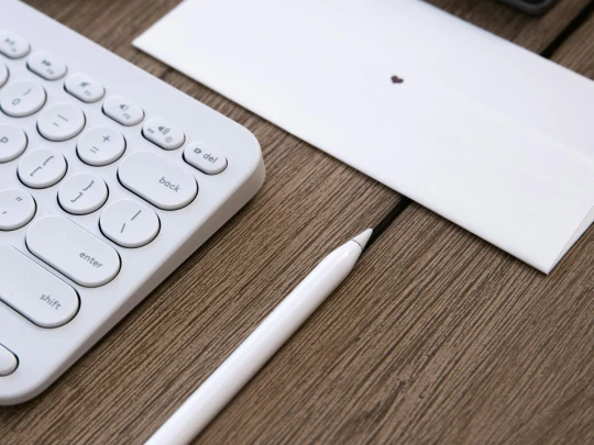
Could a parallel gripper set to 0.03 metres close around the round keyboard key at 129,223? Yes
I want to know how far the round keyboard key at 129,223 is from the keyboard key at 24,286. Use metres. 0.030 metres
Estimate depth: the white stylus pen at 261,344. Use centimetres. 29.4 centimetres
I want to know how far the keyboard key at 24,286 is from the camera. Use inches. 11.8 inches
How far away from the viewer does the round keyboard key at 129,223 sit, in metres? 0.307 metres
